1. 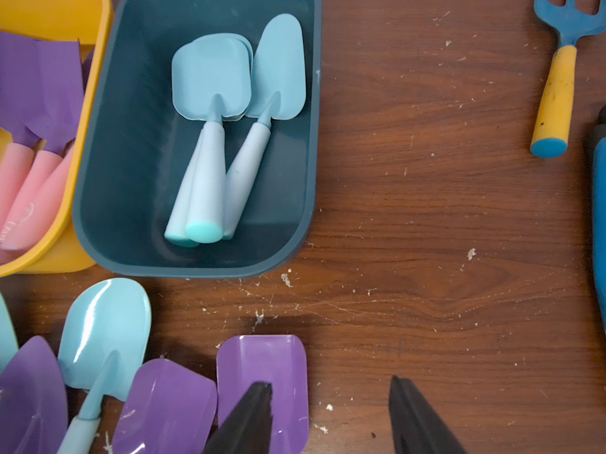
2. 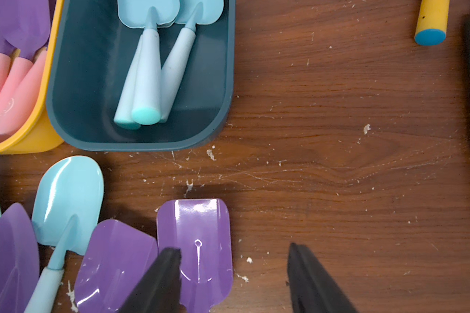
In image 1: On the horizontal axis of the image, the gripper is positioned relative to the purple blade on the right.
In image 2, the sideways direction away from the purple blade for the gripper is right.
